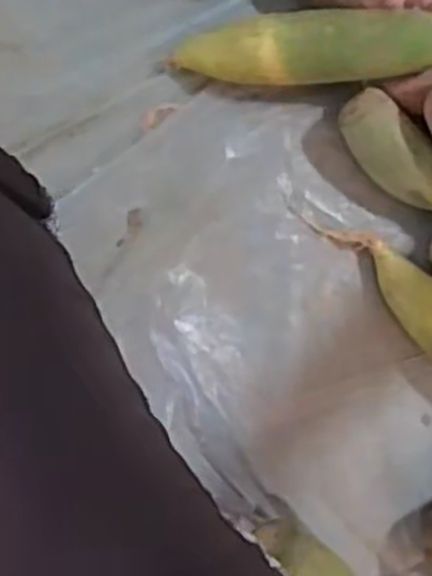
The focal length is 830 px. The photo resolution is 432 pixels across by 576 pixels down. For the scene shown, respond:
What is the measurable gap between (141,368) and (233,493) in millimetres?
130

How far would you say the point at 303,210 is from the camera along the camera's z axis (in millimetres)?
709

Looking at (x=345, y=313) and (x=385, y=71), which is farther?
(x=345, y=313)

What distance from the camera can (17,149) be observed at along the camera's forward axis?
675 millimetres

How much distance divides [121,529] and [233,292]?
392mm

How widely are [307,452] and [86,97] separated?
0.355 metres

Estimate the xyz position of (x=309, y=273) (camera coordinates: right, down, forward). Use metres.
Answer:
(0.080, -0.014, 0.711)

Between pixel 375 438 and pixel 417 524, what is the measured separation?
0.083 meters

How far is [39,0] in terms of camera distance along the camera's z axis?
0.669 metres

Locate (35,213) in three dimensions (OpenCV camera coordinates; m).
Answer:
(-0.067, -0.028, 0.308)

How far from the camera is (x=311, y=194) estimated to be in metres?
0.711

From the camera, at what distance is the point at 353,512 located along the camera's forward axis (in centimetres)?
72.7

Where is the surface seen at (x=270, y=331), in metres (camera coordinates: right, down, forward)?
(0.046, 0.036, 0.710)

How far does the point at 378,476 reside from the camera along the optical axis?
73.0cm

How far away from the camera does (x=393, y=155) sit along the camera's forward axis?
0.667 m

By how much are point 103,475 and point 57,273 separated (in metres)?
0.078

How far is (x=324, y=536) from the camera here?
0.722 m

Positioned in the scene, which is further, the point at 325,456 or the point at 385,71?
the point at 325,456

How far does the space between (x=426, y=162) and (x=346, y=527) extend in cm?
31.7

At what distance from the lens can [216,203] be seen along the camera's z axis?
0.690 m
